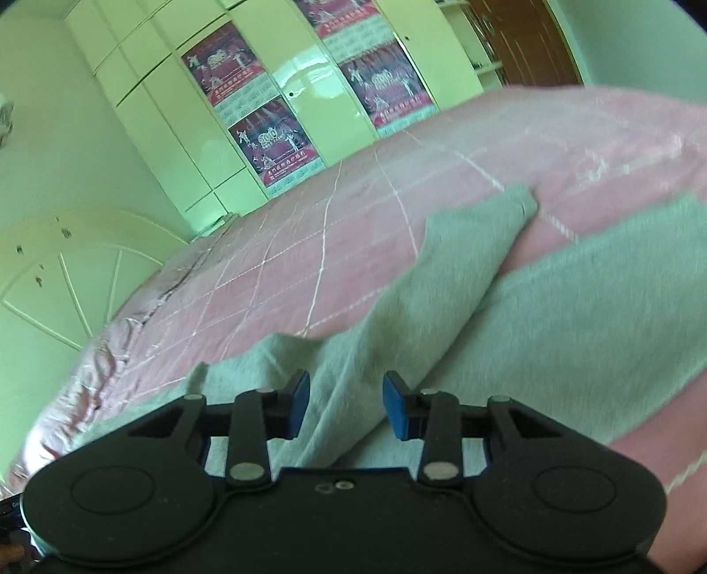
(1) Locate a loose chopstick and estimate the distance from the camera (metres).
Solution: Loose chopstick not visible
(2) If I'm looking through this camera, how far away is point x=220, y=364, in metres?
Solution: 0.4
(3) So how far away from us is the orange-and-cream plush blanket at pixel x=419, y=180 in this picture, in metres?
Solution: Orange-and-cream plush blanket not found
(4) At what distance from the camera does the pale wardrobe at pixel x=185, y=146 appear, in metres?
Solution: 1.8
